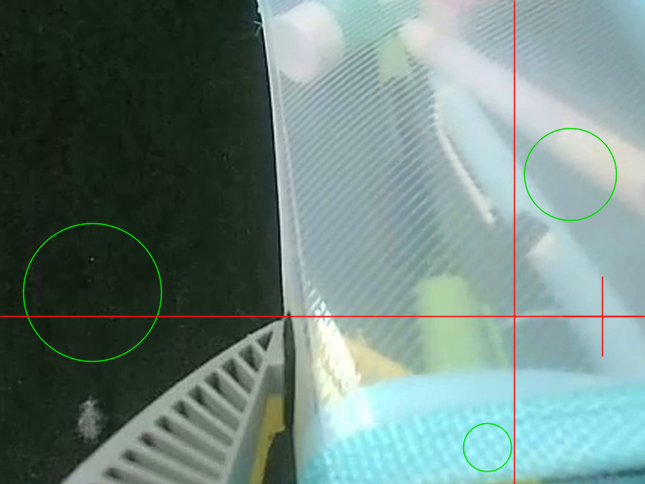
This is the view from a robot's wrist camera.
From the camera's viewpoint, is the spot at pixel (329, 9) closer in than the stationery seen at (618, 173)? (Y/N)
N
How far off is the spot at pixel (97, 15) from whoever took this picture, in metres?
That's 0.249 m.
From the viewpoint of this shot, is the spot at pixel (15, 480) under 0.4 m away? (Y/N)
Y
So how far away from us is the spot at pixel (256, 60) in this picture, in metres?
Depth: 0.244 m.
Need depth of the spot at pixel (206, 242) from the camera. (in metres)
0.233 m or so.
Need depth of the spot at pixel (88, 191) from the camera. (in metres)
It's about 0.237 m away.
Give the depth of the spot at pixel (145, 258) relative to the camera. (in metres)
Close to 0.232 m.
